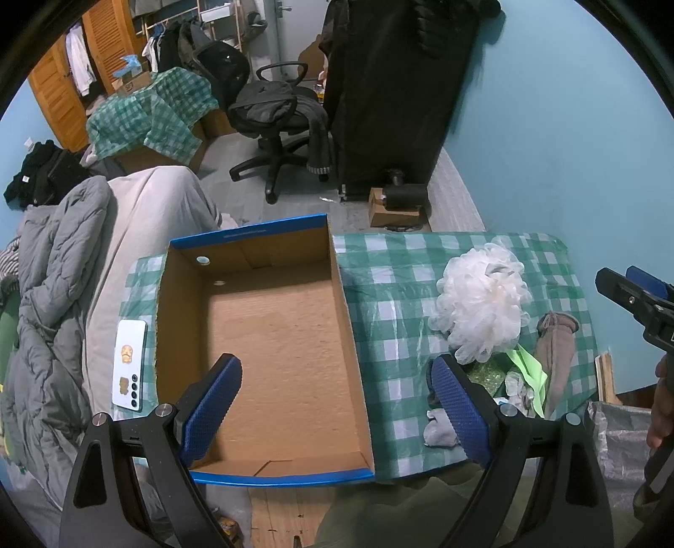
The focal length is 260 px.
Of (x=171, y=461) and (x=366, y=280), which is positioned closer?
(x=171, y=461)

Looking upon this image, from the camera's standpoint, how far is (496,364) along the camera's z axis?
0.32 metres

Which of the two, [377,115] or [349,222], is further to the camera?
[349,222]

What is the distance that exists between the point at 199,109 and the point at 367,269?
5.760 feet

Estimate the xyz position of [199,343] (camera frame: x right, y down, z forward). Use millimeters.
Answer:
(-203, 89, 340)

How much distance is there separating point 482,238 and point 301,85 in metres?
2.55

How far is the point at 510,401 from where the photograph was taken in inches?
10.59

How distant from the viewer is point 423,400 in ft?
1.07

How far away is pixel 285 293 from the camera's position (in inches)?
15.11

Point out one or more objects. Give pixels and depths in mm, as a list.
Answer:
- phone (129,371): 317 mm
- box (270,337): 355 mm
- table (388,304): 386 mm
- office chair (276,126): 945 mm

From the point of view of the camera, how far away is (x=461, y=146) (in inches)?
33.61

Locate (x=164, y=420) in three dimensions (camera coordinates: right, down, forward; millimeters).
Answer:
(-55, 44, 61)

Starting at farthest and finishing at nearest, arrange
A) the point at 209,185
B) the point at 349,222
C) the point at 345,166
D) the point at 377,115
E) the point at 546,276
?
the point at 209,185
the point at 349,222
the point at 345,166
the point at 377,115
the point at 546,276

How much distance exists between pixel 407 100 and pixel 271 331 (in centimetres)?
95.0

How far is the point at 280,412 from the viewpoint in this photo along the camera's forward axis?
314 millimetres

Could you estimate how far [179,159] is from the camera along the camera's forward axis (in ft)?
3.90

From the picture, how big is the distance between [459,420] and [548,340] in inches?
14.89

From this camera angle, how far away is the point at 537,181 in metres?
0.50
